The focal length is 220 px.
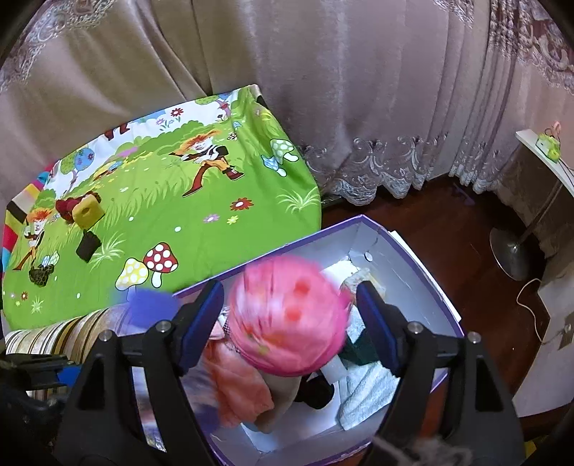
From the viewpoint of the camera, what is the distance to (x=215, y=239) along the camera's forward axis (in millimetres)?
296

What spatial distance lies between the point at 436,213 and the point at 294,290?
137.4 cm

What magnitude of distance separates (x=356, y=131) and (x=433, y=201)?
0.811m

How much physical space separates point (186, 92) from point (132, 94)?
18.8 centimetres

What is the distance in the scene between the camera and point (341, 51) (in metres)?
0.509

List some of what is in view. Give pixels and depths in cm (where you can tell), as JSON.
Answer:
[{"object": "green cartoon sheet", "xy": [161, 215], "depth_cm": 33.2}, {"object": "pink hat", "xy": [287, 315], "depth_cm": 8.8}, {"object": "white towel", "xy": [370, 391], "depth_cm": 22.0}, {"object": "orange garment", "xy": [240, 380]}, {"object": "yellow block", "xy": [88, 213]}]

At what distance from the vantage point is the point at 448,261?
0.932 m

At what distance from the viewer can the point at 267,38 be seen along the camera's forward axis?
0.462m

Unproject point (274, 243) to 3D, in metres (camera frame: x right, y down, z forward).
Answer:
(-0.021, 0.027, 0.290)

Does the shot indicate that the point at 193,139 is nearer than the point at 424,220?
Yes

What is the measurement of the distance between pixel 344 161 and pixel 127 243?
83.2 cm

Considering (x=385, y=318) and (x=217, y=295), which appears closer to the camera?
(x=385, y=318)

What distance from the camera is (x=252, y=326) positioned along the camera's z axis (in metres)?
0.089

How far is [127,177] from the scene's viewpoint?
1.401ft

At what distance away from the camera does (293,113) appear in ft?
2.186

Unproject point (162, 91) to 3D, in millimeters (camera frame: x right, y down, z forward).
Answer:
(-406, -421, 523)

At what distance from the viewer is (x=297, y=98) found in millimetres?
623
